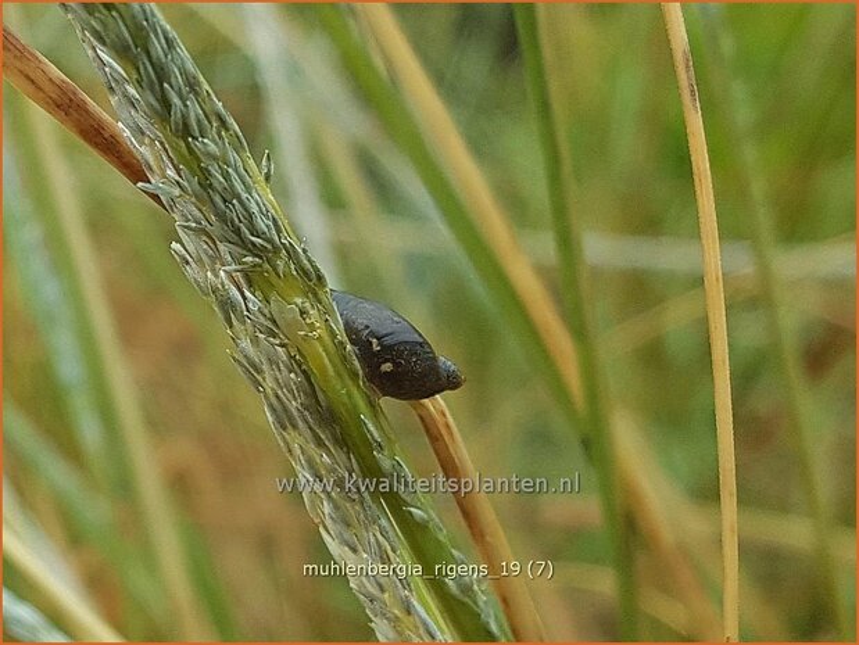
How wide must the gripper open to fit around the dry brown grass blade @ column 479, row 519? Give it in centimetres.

0.2 centimetres

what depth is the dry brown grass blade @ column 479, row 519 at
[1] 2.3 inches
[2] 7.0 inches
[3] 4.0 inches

[3]

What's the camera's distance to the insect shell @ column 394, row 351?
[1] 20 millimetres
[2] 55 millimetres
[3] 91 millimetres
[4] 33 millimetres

[3]

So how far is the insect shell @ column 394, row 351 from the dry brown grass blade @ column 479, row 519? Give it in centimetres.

1.8 centimetres

